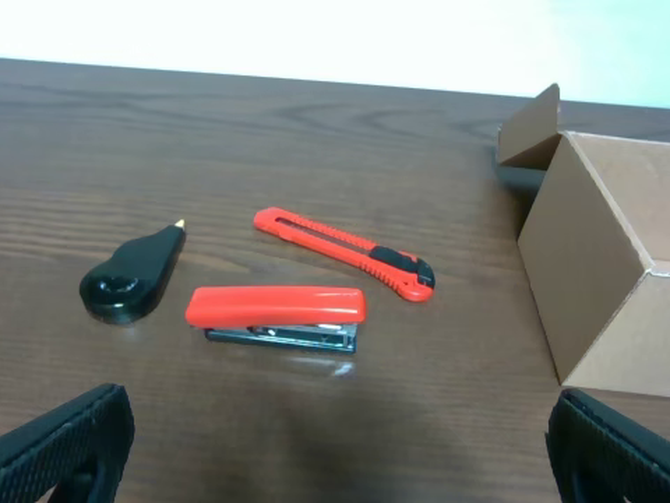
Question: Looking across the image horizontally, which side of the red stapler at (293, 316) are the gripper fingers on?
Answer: right

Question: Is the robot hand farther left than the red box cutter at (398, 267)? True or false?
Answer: true

